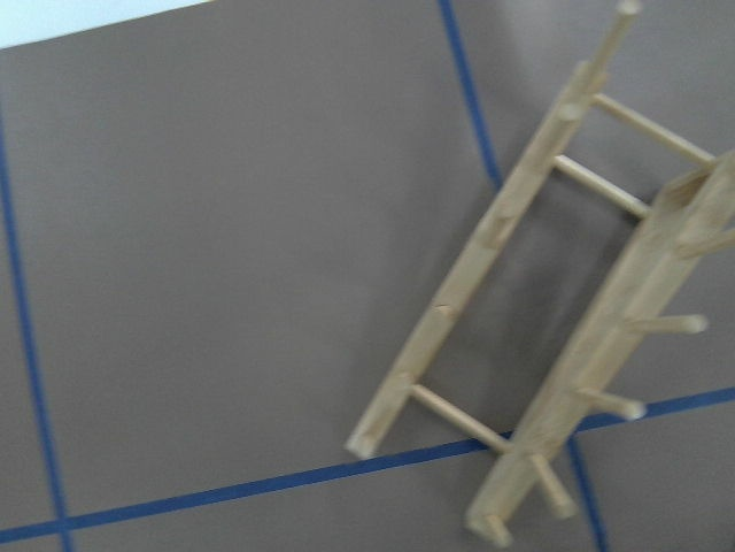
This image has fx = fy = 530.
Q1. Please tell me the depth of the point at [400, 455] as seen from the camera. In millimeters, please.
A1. Maybe 406 mm.

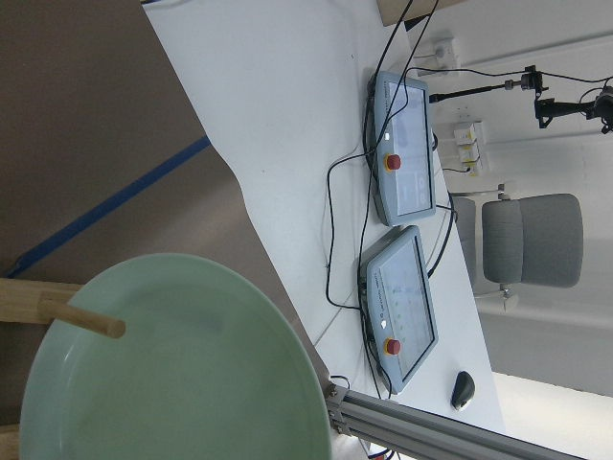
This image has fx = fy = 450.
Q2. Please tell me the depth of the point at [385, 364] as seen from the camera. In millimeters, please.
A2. Maybe 852 mm.

